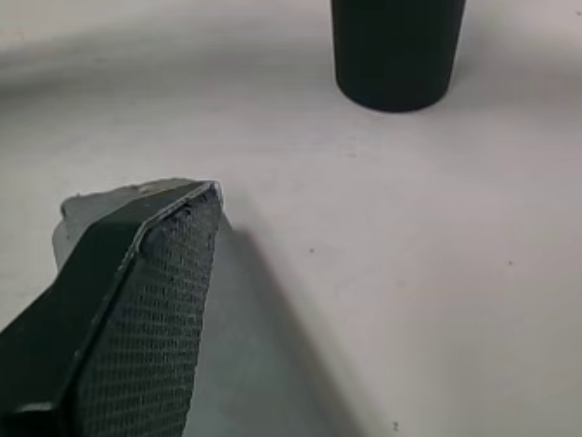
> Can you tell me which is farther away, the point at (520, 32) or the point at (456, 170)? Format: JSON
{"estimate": "point at (520, 32)"}
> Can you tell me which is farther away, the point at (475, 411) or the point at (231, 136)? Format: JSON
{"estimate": "point at (231, 136)"}
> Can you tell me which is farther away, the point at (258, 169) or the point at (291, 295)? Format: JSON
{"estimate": "point at (258, 169)"}
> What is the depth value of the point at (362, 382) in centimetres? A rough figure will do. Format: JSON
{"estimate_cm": 21}
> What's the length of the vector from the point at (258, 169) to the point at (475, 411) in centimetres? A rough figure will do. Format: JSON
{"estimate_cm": 13}
